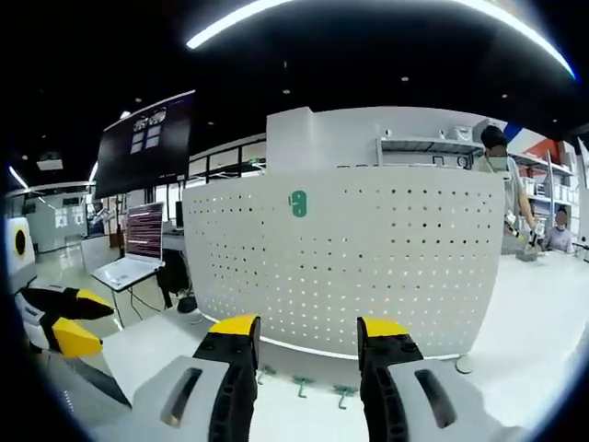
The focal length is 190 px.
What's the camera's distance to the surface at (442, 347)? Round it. approx. 0.26 m
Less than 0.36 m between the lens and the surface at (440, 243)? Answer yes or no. yes
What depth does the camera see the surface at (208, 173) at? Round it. approx. 4.29 m
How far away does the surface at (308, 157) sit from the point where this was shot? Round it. approx. 2.71 m
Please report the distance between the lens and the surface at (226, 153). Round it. approx. 4.07 m
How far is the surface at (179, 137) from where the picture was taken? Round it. approx. 0.52 m
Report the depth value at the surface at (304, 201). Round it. approx. 0.32 m
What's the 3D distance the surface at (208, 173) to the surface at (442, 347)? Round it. approx. 5.09 m
